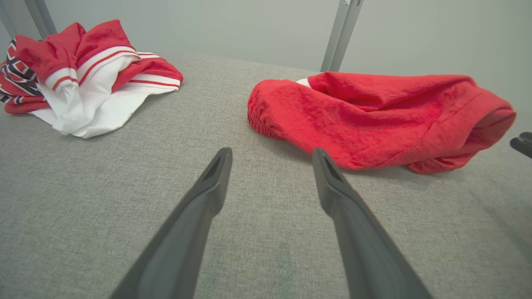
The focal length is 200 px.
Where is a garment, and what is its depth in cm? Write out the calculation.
Position in the image: (418, 123)
Edges: (380, 168), (382, 75)
Size in pixels = sqrt((382 - 380)^2 + (168 - 75)^2) = 93 px
Physical size: about 9.1 cm
Distance from the camera = focal length * physical size / size in pixels = 200 * 9.1 / 93 = 19.6 cm
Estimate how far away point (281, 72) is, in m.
0.377
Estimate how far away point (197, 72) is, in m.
0.335
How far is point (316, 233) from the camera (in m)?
0.159
